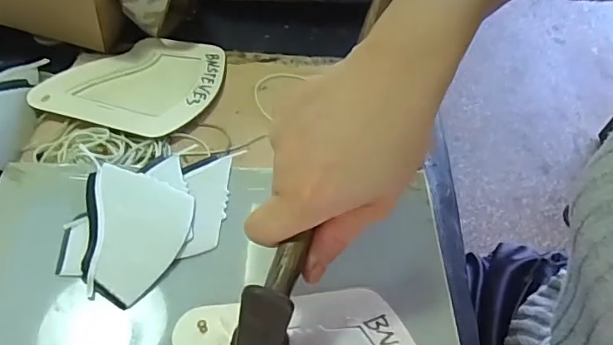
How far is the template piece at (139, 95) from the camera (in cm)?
40.9
